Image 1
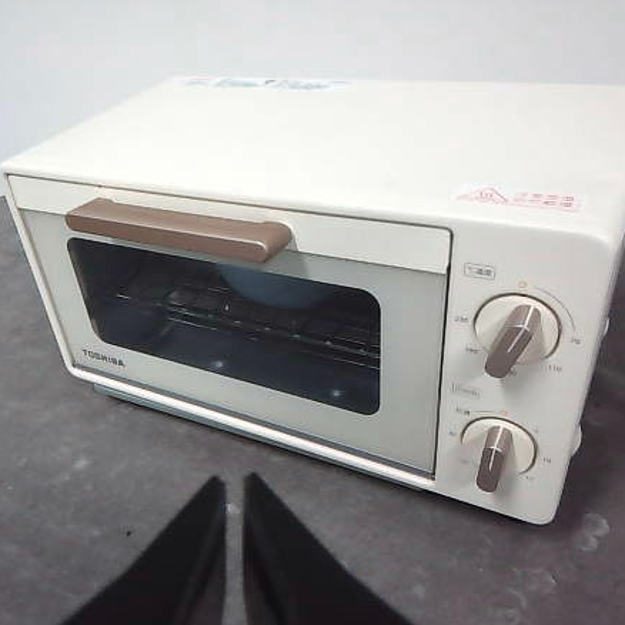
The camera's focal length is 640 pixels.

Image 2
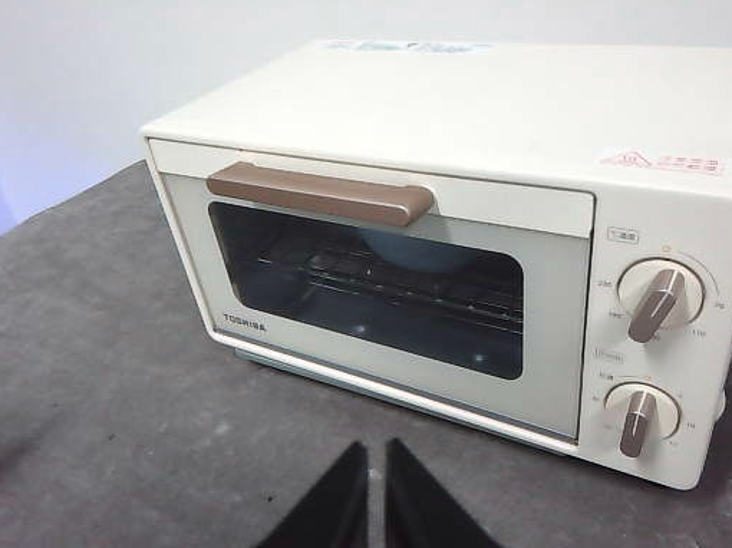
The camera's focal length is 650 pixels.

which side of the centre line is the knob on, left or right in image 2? right
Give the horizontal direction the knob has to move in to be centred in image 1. left
